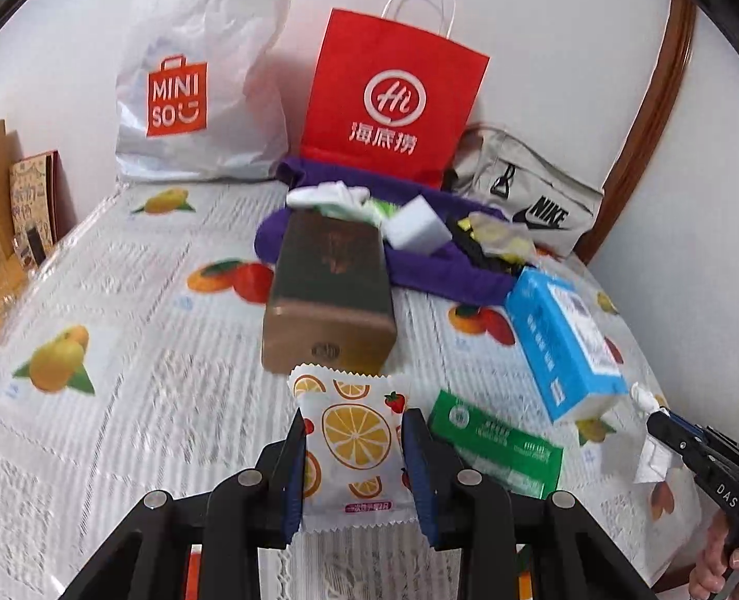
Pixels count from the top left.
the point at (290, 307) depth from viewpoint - 17.4 cm.
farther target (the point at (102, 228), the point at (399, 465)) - The point at (102, 228).
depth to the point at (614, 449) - 23.8 cm.
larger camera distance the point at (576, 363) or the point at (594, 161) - The point at (594, 161).
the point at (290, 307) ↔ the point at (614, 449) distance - 34.6 cm.
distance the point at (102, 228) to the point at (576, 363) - 49.7 cm.
